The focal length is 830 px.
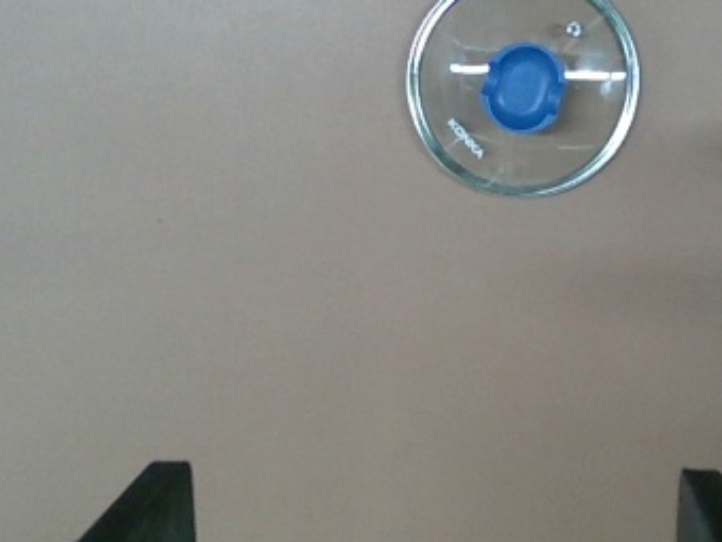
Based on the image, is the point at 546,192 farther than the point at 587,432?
No

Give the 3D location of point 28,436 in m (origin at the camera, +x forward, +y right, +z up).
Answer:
(0.742, -0.271, -0.135)

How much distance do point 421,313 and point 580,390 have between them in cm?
14.3

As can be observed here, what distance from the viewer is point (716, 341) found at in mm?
630

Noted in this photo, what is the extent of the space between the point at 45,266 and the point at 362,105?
0.29m

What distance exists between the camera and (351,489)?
0.71 metres

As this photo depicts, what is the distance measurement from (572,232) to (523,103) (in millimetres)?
129

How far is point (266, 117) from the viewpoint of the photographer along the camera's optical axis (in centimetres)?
64.0

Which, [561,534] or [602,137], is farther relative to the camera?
[561,534]

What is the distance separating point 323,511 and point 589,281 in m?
0.30

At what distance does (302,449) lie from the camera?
0.71 metres

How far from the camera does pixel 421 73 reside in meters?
0.61

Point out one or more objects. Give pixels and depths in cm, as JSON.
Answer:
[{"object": "lid", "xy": [523, 81], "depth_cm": 54.3}]

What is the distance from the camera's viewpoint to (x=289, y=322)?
681 mm

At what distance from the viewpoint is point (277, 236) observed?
0.66m

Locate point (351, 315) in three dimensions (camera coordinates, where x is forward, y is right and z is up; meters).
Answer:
(0.671, -0.006, -0.035)

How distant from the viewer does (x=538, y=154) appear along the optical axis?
2.011ft

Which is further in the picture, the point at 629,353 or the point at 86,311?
the point at 86,311
